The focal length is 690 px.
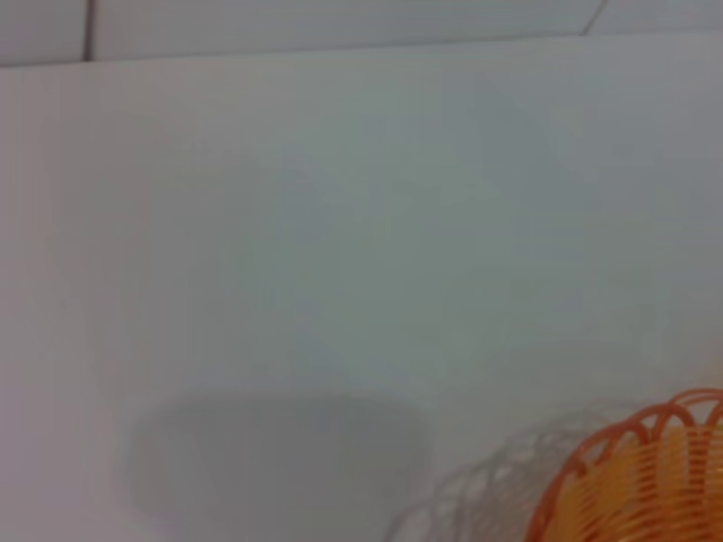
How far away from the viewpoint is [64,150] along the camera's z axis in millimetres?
307

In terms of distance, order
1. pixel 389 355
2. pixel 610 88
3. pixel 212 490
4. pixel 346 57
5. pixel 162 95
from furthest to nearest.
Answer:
pixel 610 88 → pixel 346 57 → pixel 162 95 → pixel 389 355 → pixel 212 490

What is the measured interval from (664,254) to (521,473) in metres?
0.204

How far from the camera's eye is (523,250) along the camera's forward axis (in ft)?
1.218

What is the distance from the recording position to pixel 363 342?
29.2cm

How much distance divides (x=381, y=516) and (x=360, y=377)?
0.057 meters

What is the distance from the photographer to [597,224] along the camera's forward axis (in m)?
0.411

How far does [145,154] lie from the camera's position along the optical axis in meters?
0.322

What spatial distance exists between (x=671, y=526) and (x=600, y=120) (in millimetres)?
324

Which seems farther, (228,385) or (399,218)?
(399,218)

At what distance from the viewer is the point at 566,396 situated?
312mm

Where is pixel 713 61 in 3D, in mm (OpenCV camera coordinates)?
(341, -202, 658)

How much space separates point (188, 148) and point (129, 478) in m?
0.169

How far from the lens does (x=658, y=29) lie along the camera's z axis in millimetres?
641

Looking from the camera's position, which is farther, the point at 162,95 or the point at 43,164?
the point at 162,95

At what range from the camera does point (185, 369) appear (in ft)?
0.838

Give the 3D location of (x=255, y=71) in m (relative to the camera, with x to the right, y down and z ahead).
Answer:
(-0.056, -0.116, 0.395)

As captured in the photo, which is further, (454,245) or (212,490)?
(454,245)

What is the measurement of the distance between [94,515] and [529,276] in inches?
9.29

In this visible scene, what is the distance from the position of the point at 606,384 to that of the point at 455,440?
93mm

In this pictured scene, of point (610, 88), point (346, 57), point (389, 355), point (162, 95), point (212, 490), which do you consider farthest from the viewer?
point (610, 88)

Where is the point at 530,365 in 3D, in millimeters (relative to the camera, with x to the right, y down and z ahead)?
(81, 42, 317)

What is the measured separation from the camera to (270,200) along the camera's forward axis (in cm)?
33.0
